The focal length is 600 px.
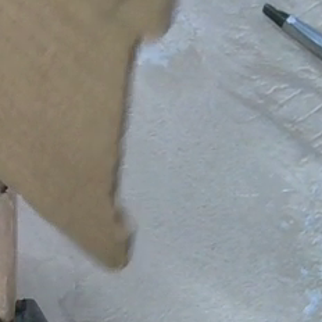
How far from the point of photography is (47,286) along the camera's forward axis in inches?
8.91

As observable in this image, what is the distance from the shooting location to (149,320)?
0.23 meters

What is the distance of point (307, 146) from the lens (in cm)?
23.4

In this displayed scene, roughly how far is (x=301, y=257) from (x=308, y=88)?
0.06 meters

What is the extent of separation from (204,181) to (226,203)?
0.01 metres

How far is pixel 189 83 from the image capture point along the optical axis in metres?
0.23

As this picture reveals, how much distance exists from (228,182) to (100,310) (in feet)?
0.22

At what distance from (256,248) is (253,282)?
0.01 meters

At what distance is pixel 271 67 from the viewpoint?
236 mm

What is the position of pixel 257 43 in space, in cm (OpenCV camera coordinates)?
(3.3, -4.3, 23.7)

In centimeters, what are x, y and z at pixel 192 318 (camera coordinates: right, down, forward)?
(1.1, 5.8, 22.6)

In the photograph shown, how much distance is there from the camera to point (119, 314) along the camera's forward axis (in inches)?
8.90

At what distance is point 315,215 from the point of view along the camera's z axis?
0.23 metres

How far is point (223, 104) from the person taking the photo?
234 millimetres

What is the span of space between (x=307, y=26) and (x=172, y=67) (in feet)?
0.16

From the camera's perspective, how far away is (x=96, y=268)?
8.96 inches

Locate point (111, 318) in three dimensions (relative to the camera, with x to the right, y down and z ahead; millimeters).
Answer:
(-19, 59, 226)
